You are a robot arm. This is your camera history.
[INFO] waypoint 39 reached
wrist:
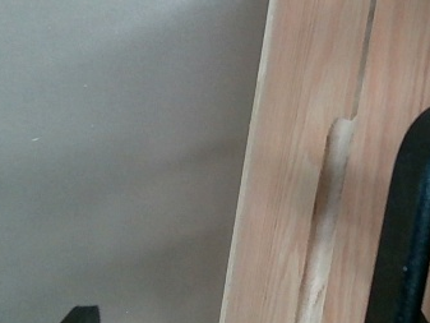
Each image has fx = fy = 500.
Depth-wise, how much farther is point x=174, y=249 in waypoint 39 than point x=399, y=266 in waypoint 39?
26.7 cm.
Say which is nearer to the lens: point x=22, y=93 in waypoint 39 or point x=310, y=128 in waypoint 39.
Point x=310, y=128 in waypoint 39.
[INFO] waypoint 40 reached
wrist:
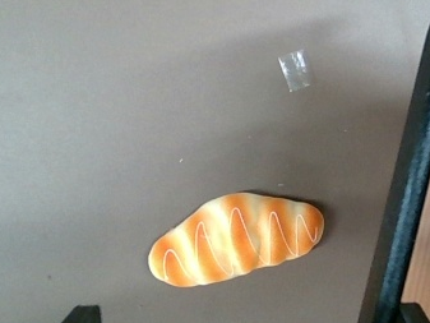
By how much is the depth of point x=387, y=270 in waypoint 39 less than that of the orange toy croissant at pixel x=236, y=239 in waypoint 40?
25.4 cm.
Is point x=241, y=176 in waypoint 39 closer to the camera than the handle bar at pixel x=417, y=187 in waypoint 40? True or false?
False.
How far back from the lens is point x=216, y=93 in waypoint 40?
39.4 cm.
